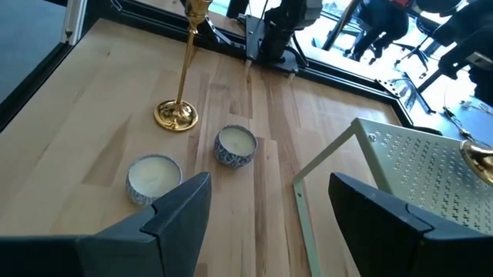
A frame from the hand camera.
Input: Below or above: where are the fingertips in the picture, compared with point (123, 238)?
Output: The fingertips appear above point (123, 238) in the picture.
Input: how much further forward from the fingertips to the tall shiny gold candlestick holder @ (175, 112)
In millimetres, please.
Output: The tall shiny gold candlestick holder @ (175, 112) is 272 millimetres ahead.
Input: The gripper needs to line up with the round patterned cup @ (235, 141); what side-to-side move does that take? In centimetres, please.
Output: Probably 3.5 centimetres to the left.
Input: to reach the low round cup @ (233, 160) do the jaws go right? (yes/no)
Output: no
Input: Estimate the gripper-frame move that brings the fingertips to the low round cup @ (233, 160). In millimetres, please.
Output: The TCP reaches the low round cup @ (233, 160) after a tool-frame translation of 36 millimetres to the left, 94 millimetres down and 220 millimetres forward.
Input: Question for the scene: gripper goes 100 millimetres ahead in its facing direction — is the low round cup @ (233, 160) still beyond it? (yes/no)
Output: yes
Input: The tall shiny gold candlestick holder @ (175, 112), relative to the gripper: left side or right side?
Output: I'd say left.
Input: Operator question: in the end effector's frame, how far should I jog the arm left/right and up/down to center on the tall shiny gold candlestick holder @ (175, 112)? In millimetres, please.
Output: Aligning the claw with the tall shiny gold candlestick holder @ (175, 112) in gripper coordinates takes 128 millimetres to the left and 39 millimetres down.
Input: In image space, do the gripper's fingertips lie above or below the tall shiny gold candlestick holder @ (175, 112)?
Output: The gripper's fingertips appear below the tall shiny gold candlestick holder @ (175, 112) in the photo.
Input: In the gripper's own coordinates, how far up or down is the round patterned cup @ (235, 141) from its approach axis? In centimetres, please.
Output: The gripper's vertical error to the round patterned cup @ (235, 141), expressed in its own frame, is 7.5 centimetres down.
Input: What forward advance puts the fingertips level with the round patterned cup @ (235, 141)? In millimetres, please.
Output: 241 millimetres in the pointing direction.
